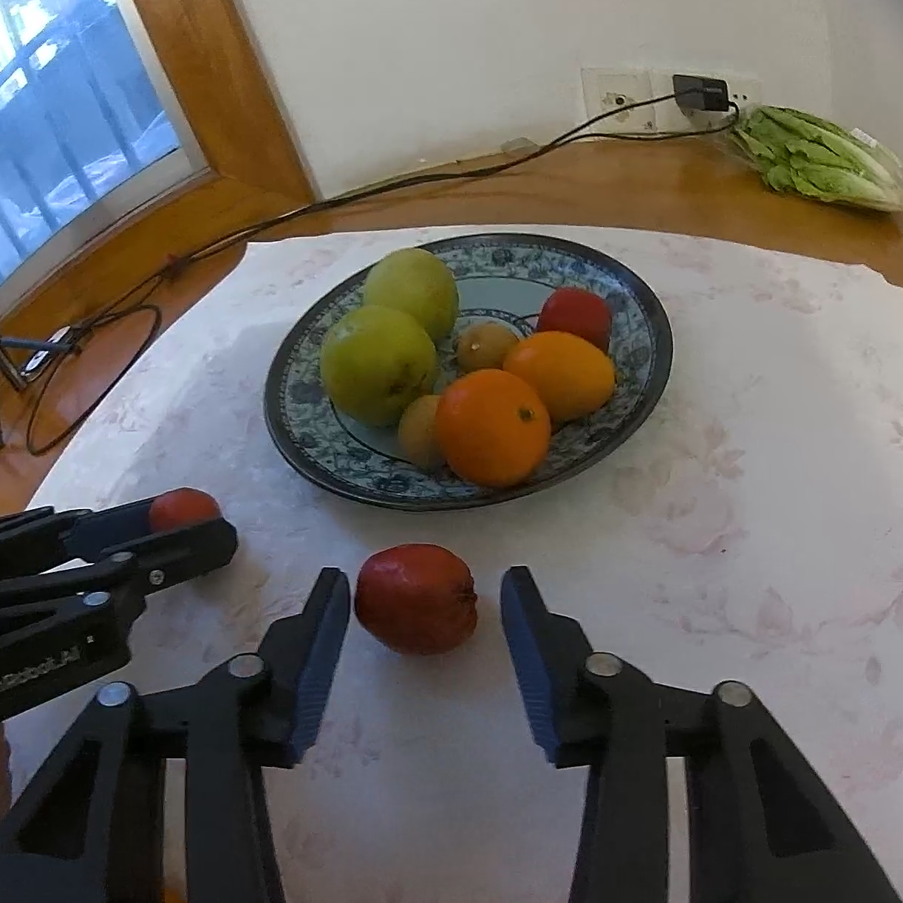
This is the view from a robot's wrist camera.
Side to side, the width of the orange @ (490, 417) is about 1.3 in.
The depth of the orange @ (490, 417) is 5.0 in.
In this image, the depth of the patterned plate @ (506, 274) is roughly 8.9 in.
